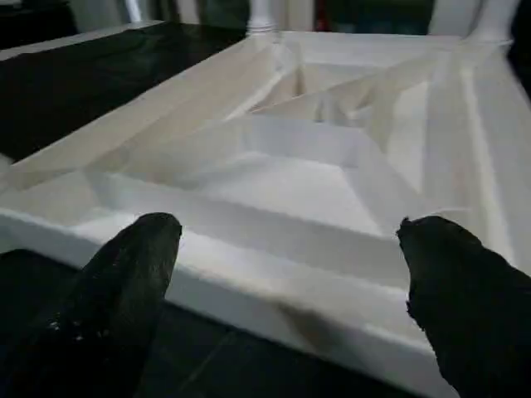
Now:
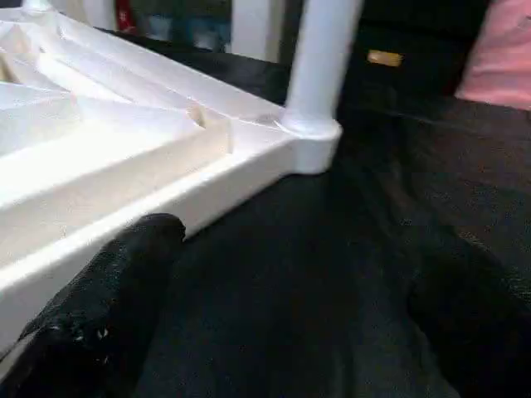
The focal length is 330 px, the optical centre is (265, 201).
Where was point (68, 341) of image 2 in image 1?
on the gripper
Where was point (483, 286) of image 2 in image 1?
on the gripper
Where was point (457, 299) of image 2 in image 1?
on the gripper
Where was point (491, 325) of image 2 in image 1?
on the gripper
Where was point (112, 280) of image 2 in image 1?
on the gripper
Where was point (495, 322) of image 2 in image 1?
on the gripper
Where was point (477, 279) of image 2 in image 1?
on the gripper
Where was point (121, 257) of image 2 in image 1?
on the gripper
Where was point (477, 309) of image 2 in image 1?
on the gripper
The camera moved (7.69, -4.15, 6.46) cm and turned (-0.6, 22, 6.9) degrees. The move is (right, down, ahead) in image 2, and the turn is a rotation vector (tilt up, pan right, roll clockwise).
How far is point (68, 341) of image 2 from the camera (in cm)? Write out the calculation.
In image 1: it moves with the camera, so can't triangulate
Estimated depth ≈ 5.3 cm
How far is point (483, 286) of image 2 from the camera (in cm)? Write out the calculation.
In image 1: it moves with the camera, so can't triangulate
Estimated depth ≈ 6.7 cm
